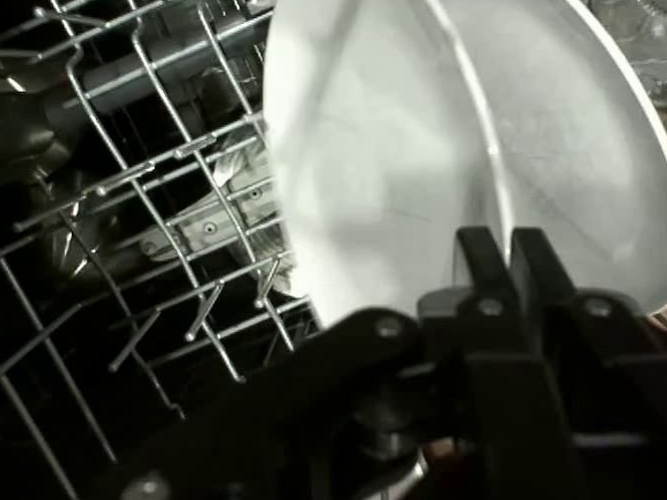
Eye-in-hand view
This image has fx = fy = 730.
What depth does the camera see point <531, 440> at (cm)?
8.8 centimetres

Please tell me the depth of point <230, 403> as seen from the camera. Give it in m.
0.104 metres

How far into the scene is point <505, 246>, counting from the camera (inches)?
7.0 inches

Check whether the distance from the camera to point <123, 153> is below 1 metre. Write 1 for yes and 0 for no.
1

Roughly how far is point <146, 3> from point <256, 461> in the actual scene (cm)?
39.6 centimetres

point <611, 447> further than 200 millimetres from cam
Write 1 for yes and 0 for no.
0

